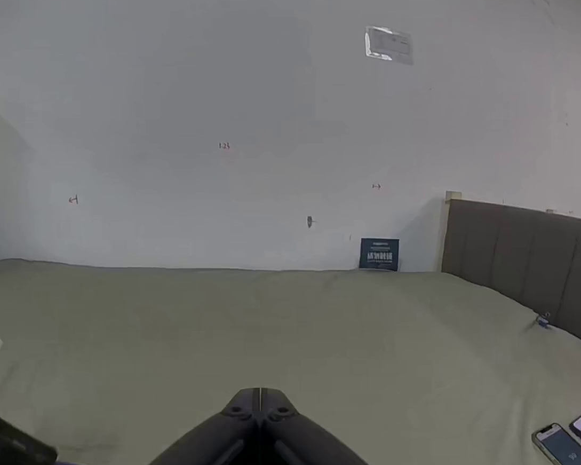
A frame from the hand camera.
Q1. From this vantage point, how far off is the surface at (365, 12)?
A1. Roughly 1.094 m.

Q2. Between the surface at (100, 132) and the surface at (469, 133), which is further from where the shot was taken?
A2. The surface at (469, 133) is the more distant one.

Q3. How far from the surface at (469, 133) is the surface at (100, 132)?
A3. My estimate is 1.608 m.

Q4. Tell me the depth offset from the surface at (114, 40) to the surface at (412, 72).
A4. That's about 0.193 m.

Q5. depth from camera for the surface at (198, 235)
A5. Somewhere near 1.135 m.

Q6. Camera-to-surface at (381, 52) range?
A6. It's roughly 1.131 m from the lens.

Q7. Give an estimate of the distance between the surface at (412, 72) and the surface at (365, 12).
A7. They're about 0.335 m apart.

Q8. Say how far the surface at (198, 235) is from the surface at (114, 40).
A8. About 0.922 m, straight-line.

